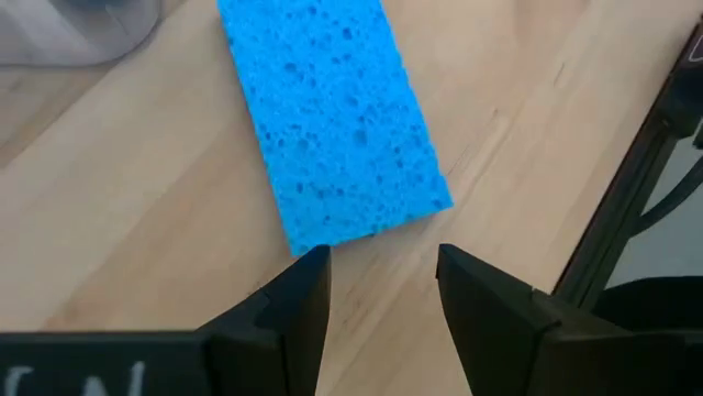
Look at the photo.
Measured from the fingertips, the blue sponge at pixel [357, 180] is 3.6 centimeters away.
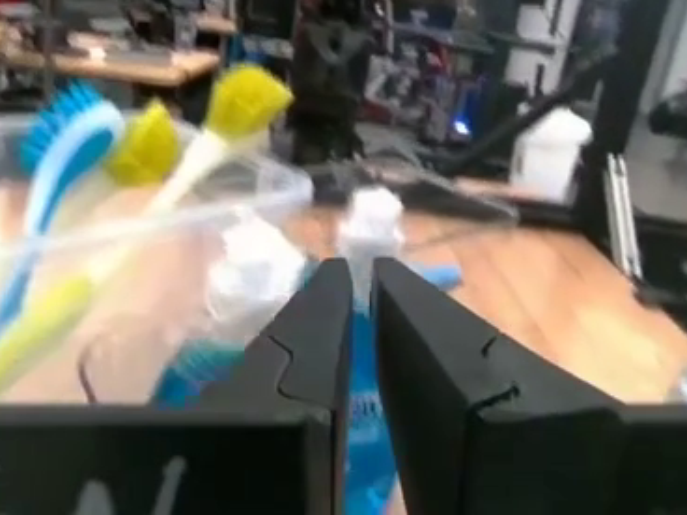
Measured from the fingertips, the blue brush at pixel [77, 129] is 29.6 centimeters away.
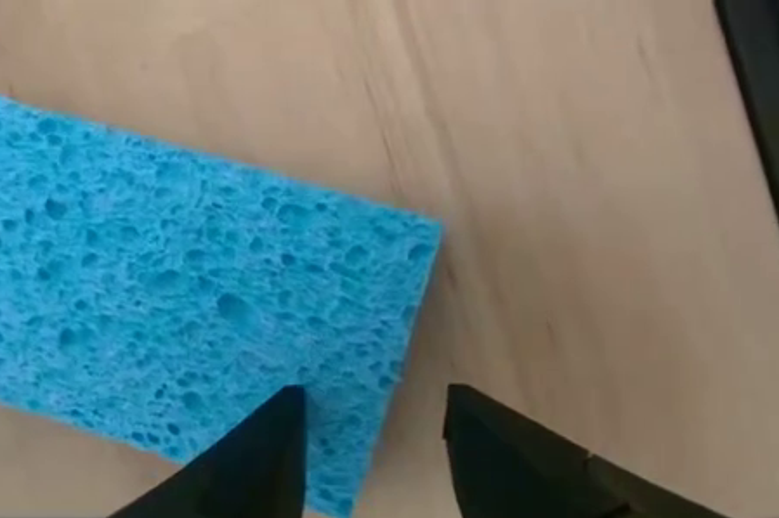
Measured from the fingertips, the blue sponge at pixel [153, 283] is 5.2 centimeters away.
